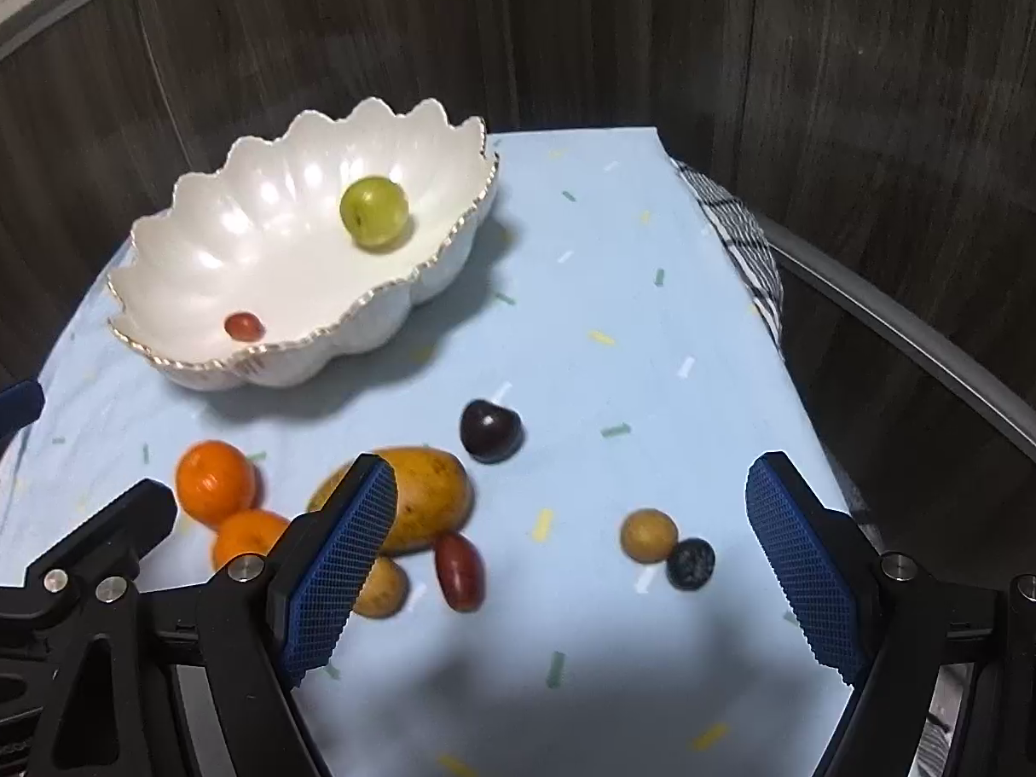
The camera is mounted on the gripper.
[request] Teleop here, how wide is the dark cherry @ [489, 430] so I can set the jaws?
[reply] 2.9 centimeters
[request] Identify the one closer to the camera: the small tan round fruit @ [645, 534] or the dark cherry @ [489, 430].
[reply] the small tan round fruit
[request] Distance between the small tan round fruit @ [645, 534] and the dark cherry @ [489, 430] please
[reply] 8.3 centimeters
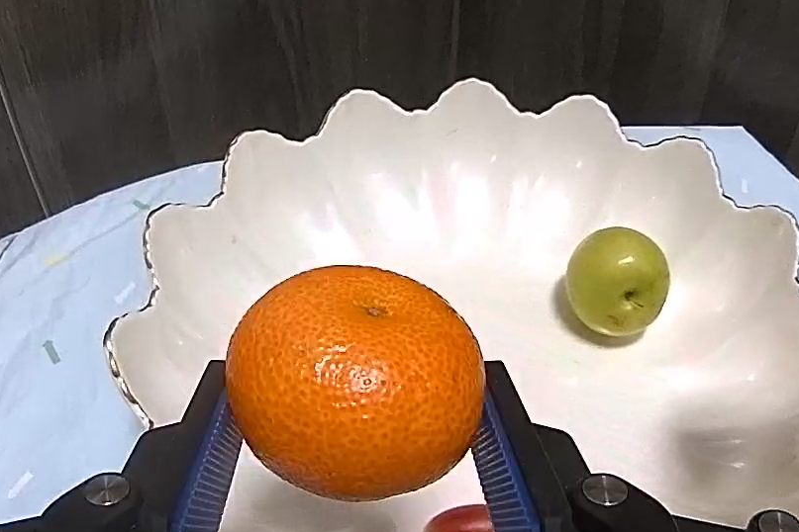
[request] Teleop here, how wide is the large orange mandarin @ [352, 376] so I can set the jaws?
[reply] 4.4 centimeters
[request] Identify the one closer to the camera: the large orange mandarin @ [352, 376] or the white scalloped bowl @ [473, 197].
[reply] the large orange mandarin
[request] Distance between the large orange mandarin @ [352, 376] and the white scalloped bowl @ [473, 197] please
[reply] 23.2 centimeters
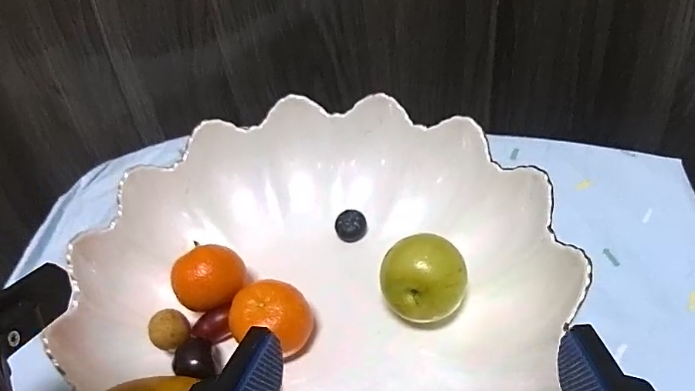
[request] Teleop here, how wide is the green apple @ [422, 278] so I can set the jaws?
[reply] 4.5 centimeters
[request] Identify the one closer to the camera: the blueberry @ [350, 226] or the green apple @ [422, 278].
[reply] the green apple
[request] Distance between the green apple @ [422, 278] and the blueberry @ [350, 226] please
[reply] 8.3 centimeters
